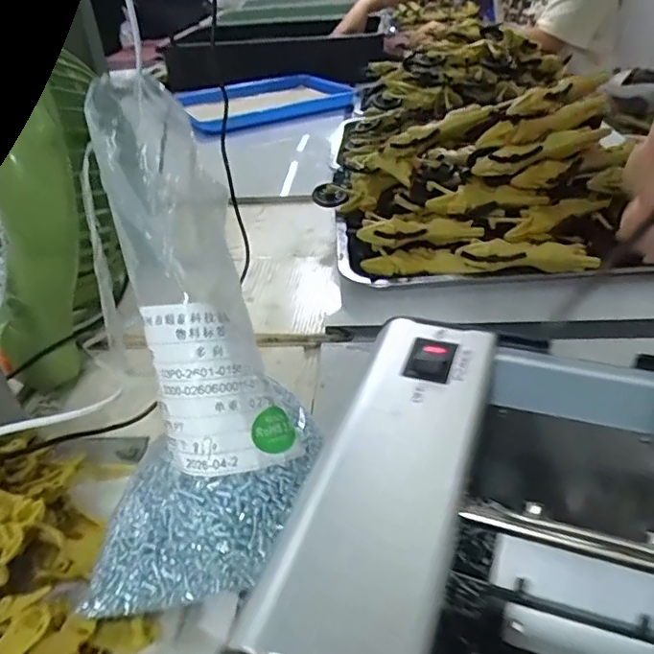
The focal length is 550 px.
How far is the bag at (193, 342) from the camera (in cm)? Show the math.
Endpoints: (146, 73), (142, 615)
Physical size: about 24.0 cm
Size in the image = sqrt((146 - 142)^2 + (615 - 73)^2) = 542 px
Depth = focal length * physical size / size in the image = 550 * 24.0 / 542 = 24.4 cm
